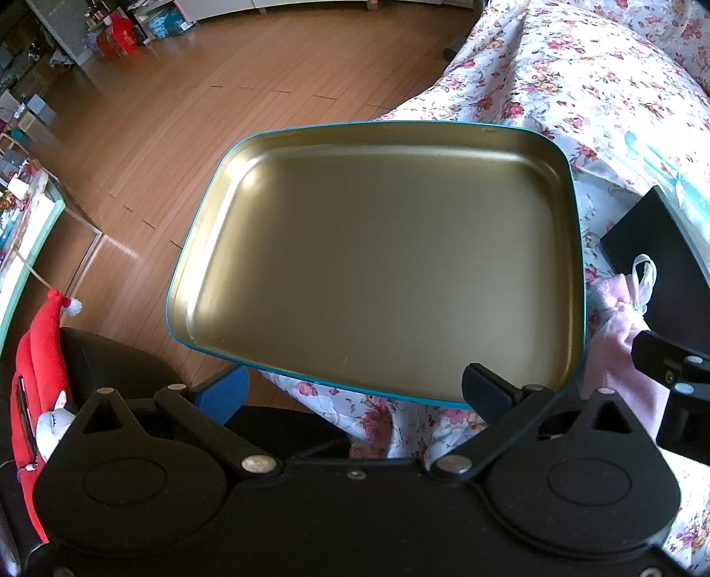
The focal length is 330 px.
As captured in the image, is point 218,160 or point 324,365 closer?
point 324,365

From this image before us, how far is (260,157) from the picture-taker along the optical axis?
287mm

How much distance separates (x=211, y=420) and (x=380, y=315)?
0.151m

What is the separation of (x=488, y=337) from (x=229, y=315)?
0.619 feet

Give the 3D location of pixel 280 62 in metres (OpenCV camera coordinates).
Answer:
(-0.281, -0.824, 0.970)

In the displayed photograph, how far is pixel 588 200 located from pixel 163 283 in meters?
0.851

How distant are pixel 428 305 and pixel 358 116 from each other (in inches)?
29.16

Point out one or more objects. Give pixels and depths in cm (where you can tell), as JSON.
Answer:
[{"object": "pouch", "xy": [617, 337], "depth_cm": 12.3}, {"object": "red plush toy", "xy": [40, 355]}]

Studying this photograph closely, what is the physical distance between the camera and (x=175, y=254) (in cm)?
75.6

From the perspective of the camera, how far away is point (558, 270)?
0.187 metres

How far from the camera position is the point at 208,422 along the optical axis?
0.237 feet

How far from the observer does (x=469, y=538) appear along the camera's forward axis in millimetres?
40

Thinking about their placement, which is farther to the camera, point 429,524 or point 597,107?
point 597,107

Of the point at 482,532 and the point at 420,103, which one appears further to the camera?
the point at 420,103

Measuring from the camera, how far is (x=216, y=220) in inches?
10.84

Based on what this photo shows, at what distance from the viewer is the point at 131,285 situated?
0.760m

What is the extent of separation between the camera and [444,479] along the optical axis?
56mm

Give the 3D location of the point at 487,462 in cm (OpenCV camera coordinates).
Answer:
(2.7, 3.6, 5.9)
